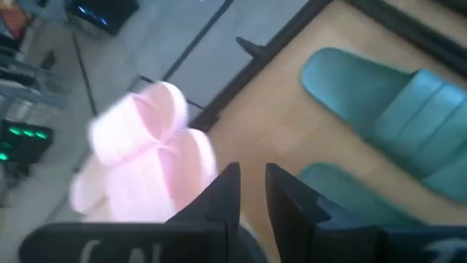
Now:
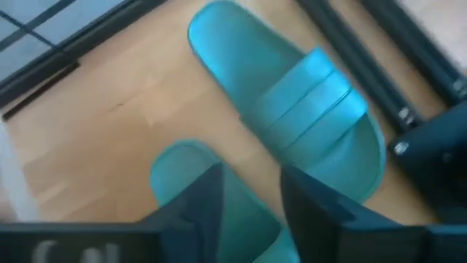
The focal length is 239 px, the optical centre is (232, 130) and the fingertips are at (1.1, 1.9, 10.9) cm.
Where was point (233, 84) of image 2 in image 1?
[347, 111]
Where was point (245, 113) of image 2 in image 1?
[367, 134]
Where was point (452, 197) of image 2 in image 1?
out of view
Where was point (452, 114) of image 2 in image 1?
out of view
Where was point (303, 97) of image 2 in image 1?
[418, 112]
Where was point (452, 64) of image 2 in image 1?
out of view
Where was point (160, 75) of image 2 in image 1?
[282, 115]
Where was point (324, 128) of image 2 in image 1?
[445, 136]
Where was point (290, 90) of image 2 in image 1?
[404, 109]
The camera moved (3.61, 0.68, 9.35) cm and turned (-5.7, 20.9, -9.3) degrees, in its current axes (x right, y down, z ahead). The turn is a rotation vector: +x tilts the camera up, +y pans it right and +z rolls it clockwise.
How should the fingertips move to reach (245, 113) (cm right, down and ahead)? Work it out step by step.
Match in image 1: (367, 134)
Lens distortion: small, but the parallax is too slight for a reliable depth
Depth by eye ~ 21.8 cm
Right of the camera = (x - centre x) * depth / focal length = (245 - 232) * 21.8 / 239 = 1.2 cm
Down from the camera = (y - centre y) * depth / focal length = (113 - 130) * 21.8 / 239 = -1.6 cm
Offset = (right, down, depth) - fingertips = (1.2, -1.6, 21.8) - (1.1, 1.9, 10.9) = (0.1, -3.5, 10.9) cm
Would closing now pinch that exact spot? no
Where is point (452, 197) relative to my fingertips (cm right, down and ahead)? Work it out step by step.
Match in image 1: out of view, so can't triangulate
Depth by eye ~ 20.3 cm
Right of the camera ~ 19.0 cm
Down from the camera ~ 5.8 cm
Offset = (right, down, depth) - fingertips = (19.0, 5.8, 20.3) - (1.1, 1.9, 10.9) = (17.9, 3.9, 9.4) cm
Would closing now pinch that exact spot? no
